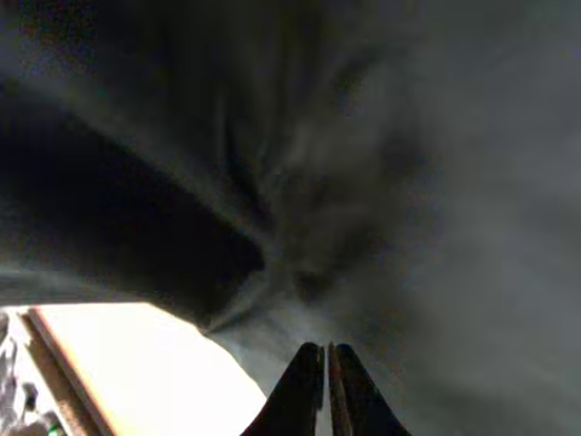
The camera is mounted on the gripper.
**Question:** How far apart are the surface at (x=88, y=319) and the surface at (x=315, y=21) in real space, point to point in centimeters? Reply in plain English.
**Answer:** ~29.7 cm

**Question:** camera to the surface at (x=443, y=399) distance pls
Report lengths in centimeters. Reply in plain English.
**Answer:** 14.4 cm from the camera.

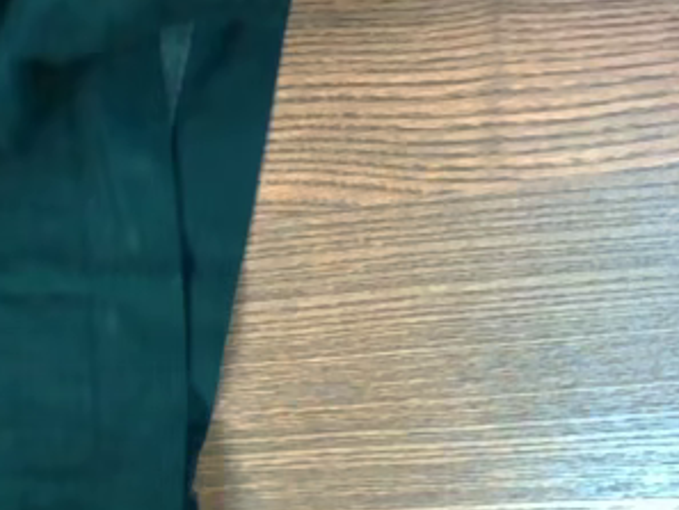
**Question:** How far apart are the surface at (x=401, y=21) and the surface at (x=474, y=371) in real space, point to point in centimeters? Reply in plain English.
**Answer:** ~10.1 cm

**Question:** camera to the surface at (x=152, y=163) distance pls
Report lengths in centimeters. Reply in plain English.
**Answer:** 20.3 cm from the camera.

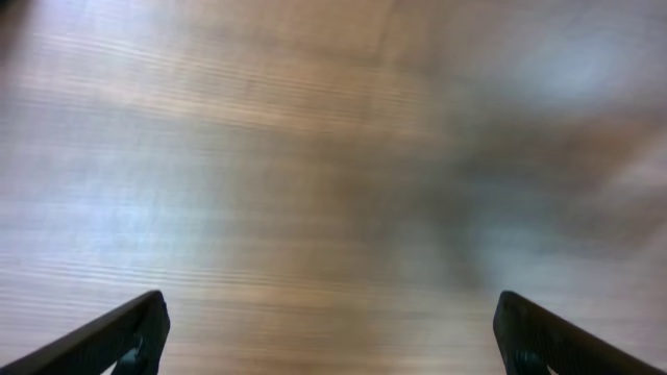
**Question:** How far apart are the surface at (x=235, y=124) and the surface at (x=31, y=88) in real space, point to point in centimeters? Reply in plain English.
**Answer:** ~11.3 cm

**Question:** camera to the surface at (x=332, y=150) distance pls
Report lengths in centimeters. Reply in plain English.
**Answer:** 23.3 cm from the camera.

